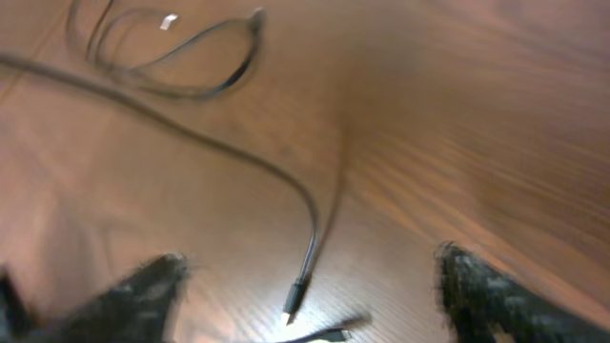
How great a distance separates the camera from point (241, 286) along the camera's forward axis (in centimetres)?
32.6

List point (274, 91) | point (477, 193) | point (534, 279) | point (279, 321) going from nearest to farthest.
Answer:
point (534, 279) → point (477, 193) → point (279, 321) → point (274, 91)

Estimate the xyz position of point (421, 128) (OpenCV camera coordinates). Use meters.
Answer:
(0.117, -0.041, 0.302)

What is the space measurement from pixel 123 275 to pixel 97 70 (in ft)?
1.254

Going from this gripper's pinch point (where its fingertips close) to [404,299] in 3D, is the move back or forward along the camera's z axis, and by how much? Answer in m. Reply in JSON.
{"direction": "forward", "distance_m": 0.170}

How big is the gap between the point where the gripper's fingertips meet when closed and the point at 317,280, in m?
0.215

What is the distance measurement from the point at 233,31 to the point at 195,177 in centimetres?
22.0

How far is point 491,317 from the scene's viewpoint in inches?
2.88

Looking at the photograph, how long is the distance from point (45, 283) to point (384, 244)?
48.5cm

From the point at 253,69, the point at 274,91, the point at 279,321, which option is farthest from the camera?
the point at 253,69

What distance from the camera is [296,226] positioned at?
1.057 ft

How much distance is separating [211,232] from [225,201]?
0.039 m

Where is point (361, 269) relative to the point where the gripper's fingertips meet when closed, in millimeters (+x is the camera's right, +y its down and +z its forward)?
(55, 57, 191)

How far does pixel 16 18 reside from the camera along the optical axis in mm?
682

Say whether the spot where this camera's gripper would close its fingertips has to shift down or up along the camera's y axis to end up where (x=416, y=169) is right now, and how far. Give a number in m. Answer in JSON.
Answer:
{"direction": "up", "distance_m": 0.036}

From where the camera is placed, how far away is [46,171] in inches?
20.63

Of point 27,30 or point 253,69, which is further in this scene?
point 27,30

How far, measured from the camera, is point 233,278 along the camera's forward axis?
0.332 meters

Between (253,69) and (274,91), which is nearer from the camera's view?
(274,91)

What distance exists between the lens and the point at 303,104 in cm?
36.3

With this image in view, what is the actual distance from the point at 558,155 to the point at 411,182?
117 mm

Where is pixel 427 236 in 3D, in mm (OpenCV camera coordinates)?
(111, 59, 272)

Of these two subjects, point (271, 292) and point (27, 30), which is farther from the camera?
point (27, 30)

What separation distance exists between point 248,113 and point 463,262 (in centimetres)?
34.0

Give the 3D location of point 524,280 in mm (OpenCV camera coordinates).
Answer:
(172, 86, 237)

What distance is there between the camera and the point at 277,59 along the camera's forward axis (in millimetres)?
398

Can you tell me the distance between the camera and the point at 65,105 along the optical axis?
564mm
